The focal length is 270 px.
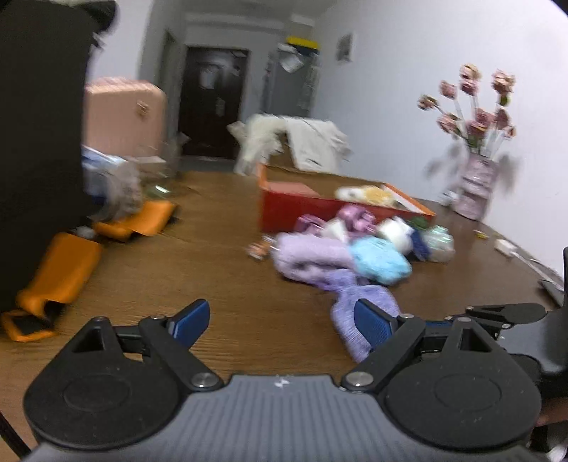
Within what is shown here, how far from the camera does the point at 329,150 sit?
1.253 metres

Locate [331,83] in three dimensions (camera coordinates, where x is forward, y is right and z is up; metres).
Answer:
(2.337, 0.489, 1.554)

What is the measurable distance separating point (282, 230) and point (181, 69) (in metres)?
4.793

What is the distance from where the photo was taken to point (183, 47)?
11.532 ft

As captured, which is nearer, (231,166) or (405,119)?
(405,119)

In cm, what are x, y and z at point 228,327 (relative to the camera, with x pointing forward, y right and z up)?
(23.1, -5.1, -8.3)

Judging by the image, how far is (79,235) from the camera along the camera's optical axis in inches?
11.59

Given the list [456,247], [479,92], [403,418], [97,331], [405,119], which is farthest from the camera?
[405,119]

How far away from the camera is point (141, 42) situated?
182.3 centimetres

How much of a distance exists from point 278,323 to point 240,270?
9.5 cm

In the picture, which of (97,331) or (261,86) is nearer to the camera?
(97,331)

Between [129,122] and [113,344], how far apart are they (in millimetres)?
565

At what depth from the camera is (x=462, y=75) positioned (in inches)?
24.50

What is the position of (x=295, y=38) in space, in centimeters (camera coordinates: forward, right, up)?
(261.8, 15.4, 246.5)

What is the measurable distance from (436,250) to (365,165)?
4.870 feet

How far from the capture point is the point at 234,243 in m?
0.377

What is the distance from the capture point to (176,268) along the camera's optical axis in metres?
0.298

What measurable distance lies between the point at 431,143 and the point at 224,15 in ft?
13.927

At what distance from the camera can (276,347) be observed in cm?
21.9

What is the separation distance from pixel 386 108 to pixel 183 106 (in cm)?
387.4

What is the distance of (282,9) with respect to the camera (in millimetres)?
2885

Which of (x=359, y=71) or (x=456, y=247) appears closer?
(x=456, y=247)

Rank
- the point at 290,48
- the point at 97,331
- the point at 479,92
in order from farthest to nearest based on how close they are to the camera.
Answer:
1. the point at 290,48
2. the point at 479,92
3. the point at 97,331
